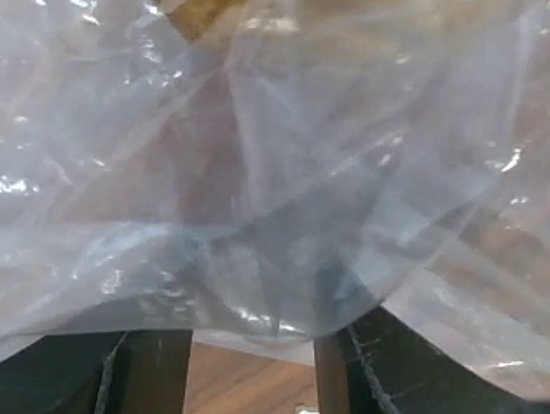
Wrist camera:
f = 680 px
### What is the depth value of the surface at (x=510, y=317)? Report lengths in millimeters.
156 millimeters

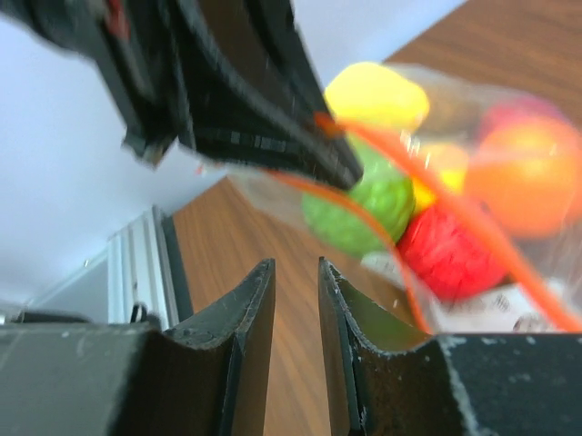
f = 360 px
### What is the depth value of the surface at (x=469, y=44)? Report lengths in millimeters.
441 millimeters

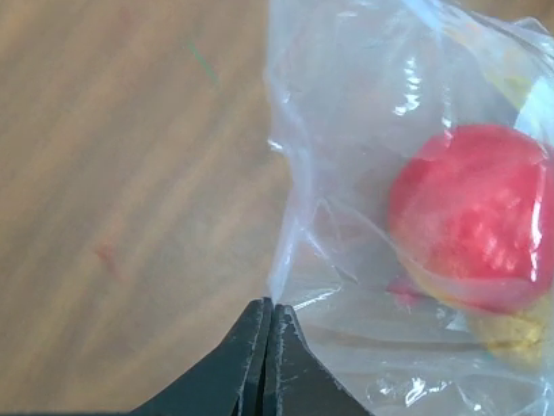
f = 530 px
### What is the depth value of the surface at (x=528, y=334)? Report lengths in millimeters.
273 millimeters

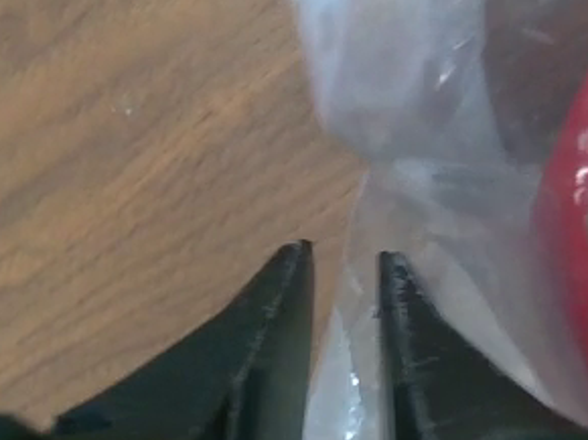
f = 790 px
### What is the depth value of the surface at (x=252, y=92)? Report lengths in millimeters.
170 millimeters

